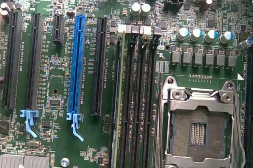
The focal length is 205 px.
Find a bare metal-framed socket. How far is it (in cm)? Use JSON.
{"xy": [197, 129], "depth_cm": 18.9}
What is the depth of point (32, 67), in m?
0.19
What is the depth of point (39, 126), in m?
0.19
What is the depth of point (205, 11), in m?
0.19
